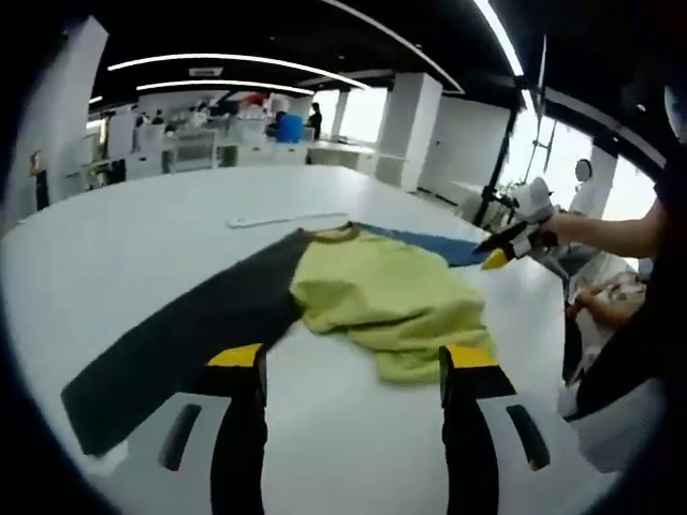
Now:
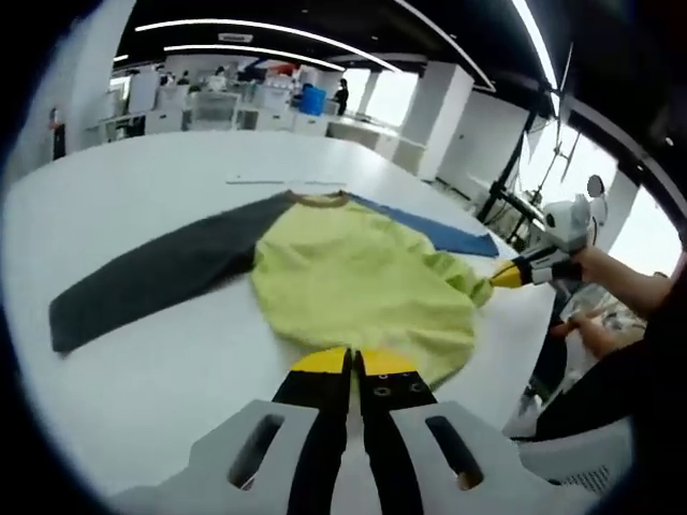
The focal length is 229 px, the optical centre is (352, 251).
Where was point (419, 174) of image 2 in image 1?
[402, 187]
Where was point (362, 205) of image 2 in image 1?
[374, 234]
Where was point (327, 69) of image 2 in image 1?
[297, 94]
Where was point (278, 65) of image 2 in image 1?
[248, 96]
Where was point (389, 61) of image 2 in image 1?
[357, 79]
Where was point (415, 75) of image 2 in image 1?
[385, 89]
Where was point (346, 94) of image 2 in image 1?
[319, 118]
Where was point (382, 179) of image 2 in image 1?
[381, 202]
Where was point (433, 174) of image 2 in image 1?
[415, 184]
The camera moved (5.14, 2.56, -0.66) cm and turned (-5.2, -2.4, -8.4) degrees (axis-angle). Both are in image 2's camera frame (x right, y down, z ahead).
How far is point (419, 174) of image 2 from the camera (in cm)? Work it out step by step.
In image 1: (402, 187)
Lens distortion: small
With the camera's turn undone = (402, 187) rotated by (5.2, 2.4, 8.4) degrees = (425, 172)
Disparity in x = 425 − 419 = 6 px, too small to triangulate
Depth by eye ≈ 409.8 cm
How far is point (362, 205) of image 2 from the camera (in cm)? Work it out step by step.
In image 1: (374, 234)
Lens distortion: small
With the camera's turn undone = (374, 234) rotated by (5.2, 2.4, 8.4) degrees = (388, 217)
Disparity in x = 388 − 362 = 26 px
Pixels from centre = 388 − 352 = 36 px
Depth = (focal length × move right − pixels from centre × move ahead) ÷ disparity = (229 × 5.14 − 36 × (-0.66)) ÷ 26 = (1177.06 − (-23.76)) ÷ 26 = 1200.82 ÷ 26 = 46.2 cm
